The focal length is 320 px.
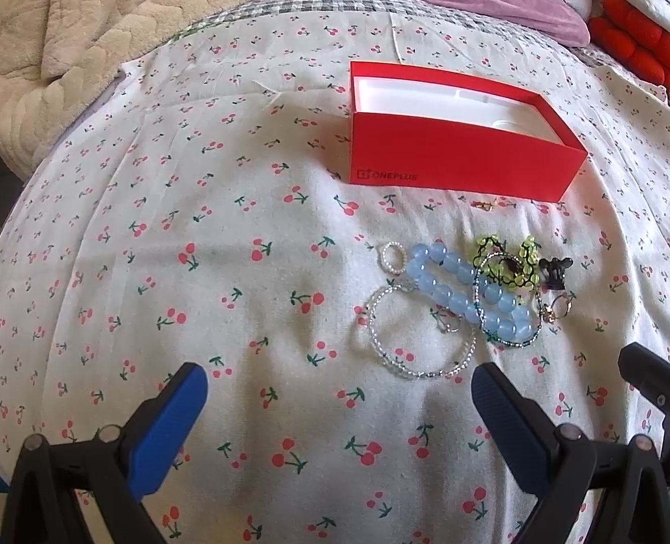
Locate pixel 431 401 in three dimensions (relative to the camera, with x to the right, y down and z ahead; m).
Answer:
(0.048, 0.064, 0.141)

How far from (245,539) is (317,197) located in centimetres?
19.9

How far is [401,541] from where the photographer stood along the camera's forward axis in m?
0.11

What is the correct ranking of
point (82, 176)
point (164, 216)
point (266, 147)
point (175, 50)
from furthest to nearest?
point (175, 50), point (82, 176), point (266, 147), point (164, 216)

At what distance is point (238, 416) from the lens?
0.441ft

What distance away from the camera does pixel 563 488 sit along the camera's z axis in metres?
0.04

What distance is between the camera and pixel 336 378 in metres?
0.14

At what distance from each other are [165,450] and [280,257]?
0.12 metres

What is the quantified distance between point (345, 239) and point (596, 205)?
229mm

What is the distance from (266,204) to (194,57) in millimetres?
321

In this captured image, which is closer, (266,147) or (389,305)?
(389,305)

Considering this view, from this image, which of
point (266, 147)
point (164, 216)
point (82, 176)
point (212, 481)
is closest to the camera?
point (212, 481)

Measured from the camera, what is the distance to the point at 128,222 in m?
0.20

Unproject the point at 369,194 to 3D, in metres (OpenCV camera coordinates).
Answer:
(0.023, -0.053, 0.208)

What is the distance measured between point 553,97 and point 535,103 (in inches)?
4.78

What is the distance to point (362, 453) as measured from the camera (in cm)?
12.8

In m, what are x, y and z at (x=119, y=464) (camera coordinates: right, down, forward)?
(-0.052, 0.046, 0.052)

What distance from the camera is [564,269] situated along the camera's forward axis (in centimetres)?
17.1

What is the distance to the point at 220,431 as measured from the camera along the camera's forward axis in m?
0.13

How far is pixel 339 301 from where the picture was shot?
16.7 centimetres

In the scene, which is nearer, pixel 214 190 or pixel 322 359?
pixel 322 359

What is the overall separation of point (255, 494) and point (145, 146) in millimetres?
299

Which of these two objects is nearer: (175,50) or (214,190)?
(214,190)
